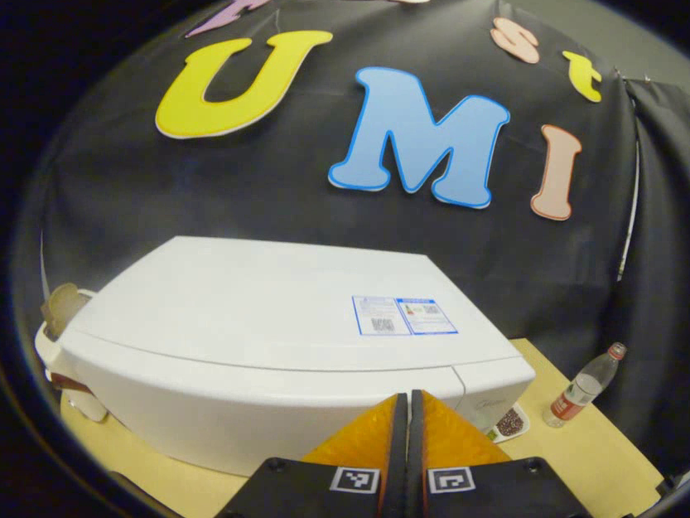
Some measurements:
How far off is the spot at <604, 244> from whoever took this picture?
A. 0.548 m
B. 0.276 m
A
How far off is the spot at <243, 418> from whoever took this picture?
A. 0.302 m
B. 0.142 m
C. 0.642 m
B
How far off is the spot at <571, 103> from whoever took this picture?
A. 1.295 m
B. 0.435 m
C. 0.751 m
B
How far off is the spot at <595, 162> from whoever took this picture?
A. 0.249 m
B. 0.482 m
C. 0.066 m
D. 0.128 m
B
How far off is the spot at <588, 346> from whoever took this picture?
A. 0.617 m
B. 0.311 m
A
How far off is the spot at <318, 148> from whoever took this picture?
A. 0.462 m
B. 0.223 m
A
